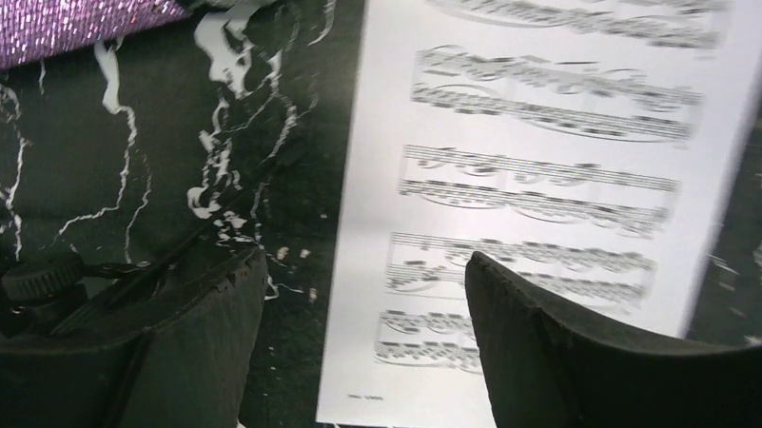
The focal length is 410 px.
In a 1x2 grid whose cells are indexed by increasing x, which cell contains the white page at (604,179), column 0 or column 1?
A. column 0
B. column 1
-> B.
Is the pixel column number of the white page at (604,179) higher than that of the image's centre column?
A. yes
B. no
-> A.
